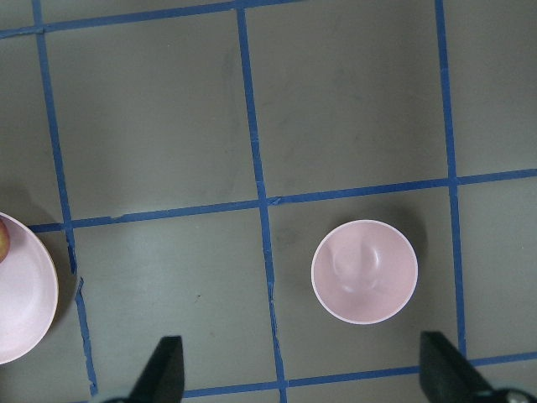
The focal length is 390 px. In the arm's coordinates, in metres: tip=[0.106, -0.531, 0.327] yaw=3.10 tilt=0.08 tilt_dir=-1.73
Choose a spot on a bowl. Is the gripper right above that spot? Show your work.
Bowl: pixel (364, 264)
Spot straight below the gripper: (280, 241)
Gap right in the image ≈ 0.104 m
Gap up in the image ≈ -0.032 m
Image right, in the arm's axes = (cos(yaw), sin(yaw)) = (cos(3.10), sin(3.10)) = (-0.999, 0.042)
Image up, in the arm's axes = (-sin(yaw), cos(yaw)) = (-0.042, -0.999)
Move = gap right × image right + gap up × image up = 0.104 × (-0.999, 0.042) + (-0.032) × (-0.042, -0.999) = (-0.103, 0.036) m
Target = tip + move = (0.106, -0.531) + (-0.103, 0.036) = (0.003, -0.495) m
Distance to move = √((-0.103)² + 0.036²) = 0.109 m
Lined up (within 0.02 m)? 0.109 ≥ 0.02, so no
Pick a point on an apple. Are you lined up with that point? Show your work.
Apple: pixel (4, 235)
Spot straight below the gripper: (280, 241)
Gap right in the image ≈ -0.326 m
Gap up in the image ≈ 0.019 m
Image right, in the arm's axes = (cos(yaw), sin(yaw)) = (cos(3.10), sin(3.10)) = (-0.999, 0.042)
Image up, in the arm's axes = (-sin(yaw), cos(yaw)) = (-0.042, -0.999)
Move = gap right × image right + gap up × image up = -0.326 × (-0.999, 0.042) + 0.019 × (-0.042, -0.999) = (0.325, -0.033) m
Target = tip + move = (0.106, -0.531) + (0.325, -0.033) = (0.431, -0.564) m
Distance to move = √(0.325² + (-0.033)²) = 0.327 m
Lined up (within 0.02 m)? 0.327 ≥ 0.02, so no
